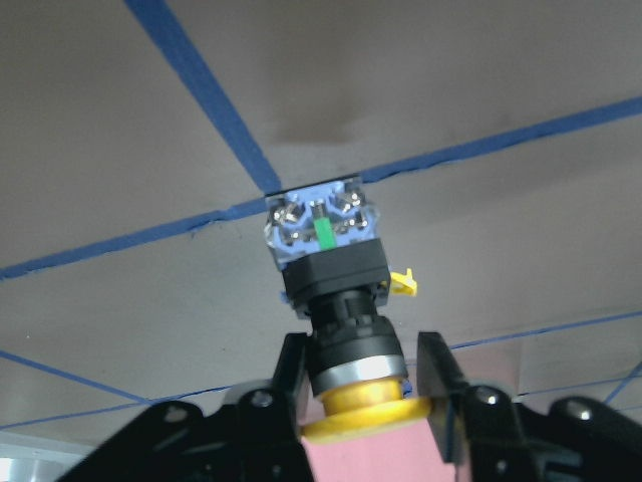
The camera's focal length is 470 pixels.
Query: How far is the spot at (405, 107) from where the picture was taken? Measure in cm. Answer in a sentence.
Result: The distance from the camera to the spot at (405, 107) is 16.1 cm.
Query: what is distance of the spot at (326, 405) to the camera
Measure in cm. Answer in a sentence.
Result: The photo places the spot at (326, 405) at a depth of 13.2 cm.
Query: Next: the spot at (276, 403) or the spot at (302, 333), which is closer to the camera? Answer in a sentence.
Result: Between the spot at (276, 403) and the spot at (302, 333), the one that comes first in depth is the spot at (276, 403).
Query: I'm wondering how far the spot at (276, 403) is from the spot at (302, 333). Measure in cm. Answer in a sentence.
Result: Measured in 3D, the distance from the spot at (302, 333) to the spot at (276, 403) is 4.2 cm.
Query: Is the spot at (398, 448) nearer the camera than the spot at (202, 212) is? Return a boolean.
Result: False
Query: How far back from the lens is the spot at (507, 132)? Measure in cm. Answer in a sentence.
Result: The camera sees the spot at (507, 132) at a depth of 17.5 cm.
